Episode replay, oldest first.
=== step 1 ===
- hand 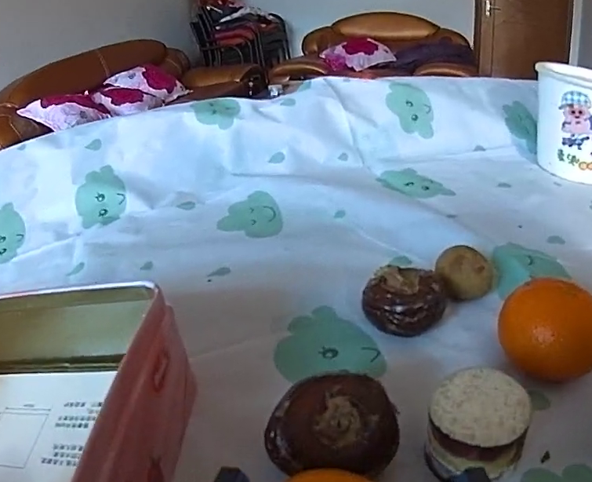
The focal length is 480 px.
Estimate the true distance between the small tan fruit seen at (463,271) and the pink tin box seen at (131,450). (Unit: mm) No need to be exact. 166 mm
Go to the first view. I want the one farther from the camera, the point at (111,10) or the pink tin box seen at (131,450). the point at (111,10)
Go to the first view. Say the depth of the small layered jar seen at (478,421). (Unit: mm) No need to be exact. 126 mm
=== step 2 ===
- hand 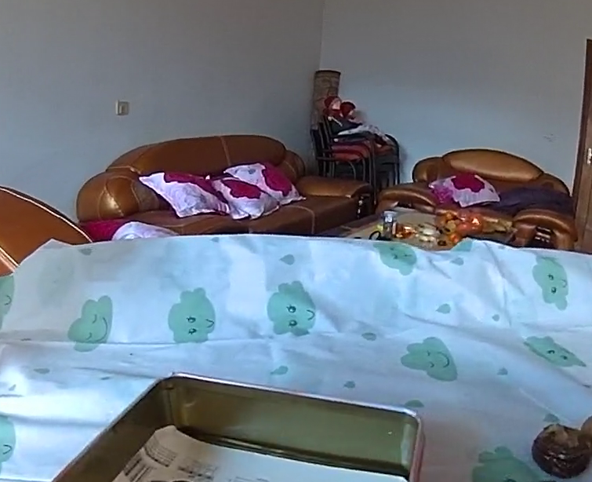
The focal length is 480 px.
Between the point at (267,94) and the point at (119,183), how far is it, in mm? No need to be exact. 2004 mm
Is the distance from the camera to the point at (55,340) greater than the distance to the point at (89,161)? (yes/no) no
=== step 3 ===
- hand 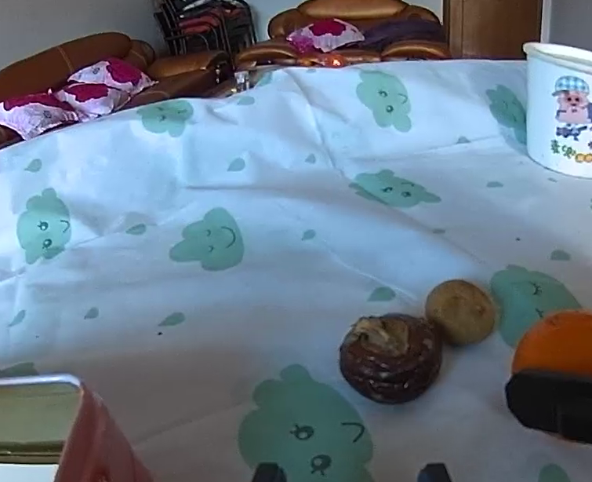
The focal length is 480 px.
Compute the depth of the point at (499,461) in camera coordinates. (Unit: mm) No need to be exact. 137 mm
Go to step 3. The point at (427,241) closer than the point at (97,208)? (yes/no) yes
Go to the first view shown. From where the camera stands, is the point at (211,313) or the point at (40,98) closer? the point at (211,313)
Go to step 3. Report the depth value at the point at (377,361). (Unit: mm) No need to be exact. 161 mm
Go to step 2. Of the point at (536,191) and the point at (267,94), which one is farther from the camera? the point at (267,94)
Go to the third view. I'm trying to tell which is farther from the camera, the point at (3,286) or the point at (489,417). the point at (3,286)
